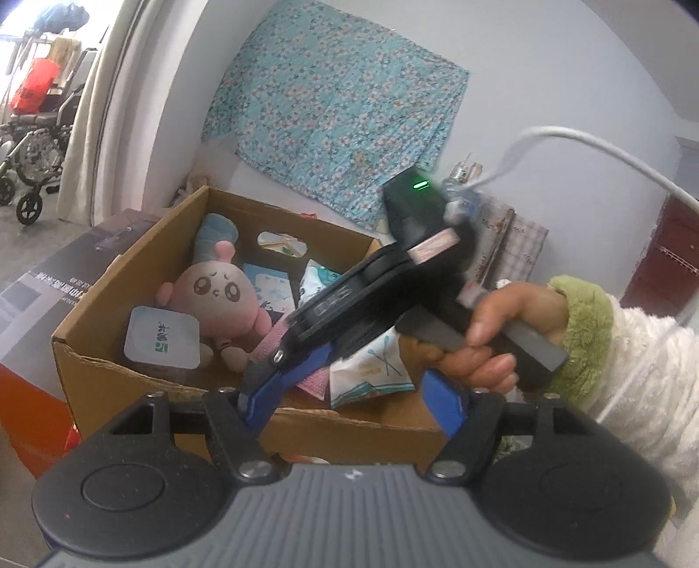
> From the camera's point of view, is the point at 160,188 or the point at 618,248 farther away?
point at 618,248
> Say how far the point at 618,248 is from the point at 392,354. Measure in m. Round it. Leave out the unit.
2.8
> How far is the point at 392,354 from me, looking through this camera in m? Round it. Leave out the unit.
0.3
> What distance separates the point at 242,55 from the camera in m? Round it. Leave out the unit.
1.4
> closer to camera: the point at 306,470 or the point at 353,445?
point at 306,470
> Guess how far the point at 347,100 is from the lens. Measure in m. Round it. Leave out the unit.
1.6
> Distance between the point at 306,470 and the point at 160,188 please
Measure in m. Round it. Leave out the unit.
1.7
